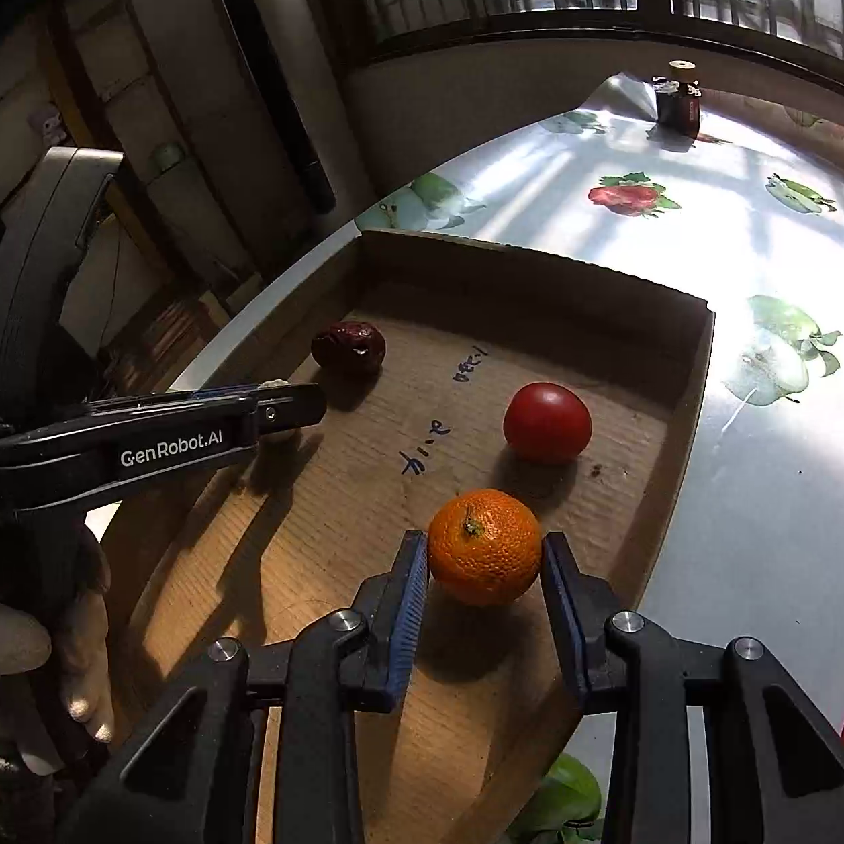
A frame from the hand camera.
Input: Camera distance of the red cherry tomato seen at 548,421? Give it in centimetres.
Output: 14.2
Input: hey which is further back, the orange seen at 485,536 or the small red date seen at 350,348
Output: small red date
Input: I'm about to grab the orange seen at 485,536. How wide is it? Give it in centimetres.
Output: 3.2
